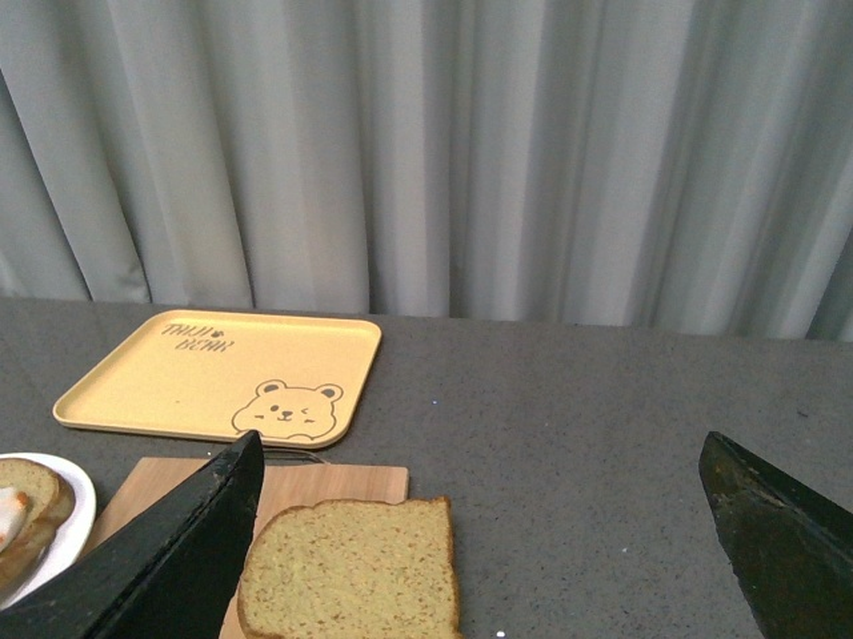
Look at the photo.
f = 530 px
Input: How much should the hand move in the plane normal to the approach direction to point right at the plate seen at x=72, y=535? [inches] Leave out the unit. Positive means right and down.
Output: [-10.7, 10.2]
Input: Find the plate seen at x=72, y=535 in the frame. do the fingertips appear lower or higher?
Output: higher
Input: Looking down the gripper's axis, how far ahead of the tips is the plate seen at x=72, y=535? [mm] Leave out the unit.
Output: 182
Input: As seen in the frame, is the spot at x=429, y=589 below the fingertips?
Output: yes
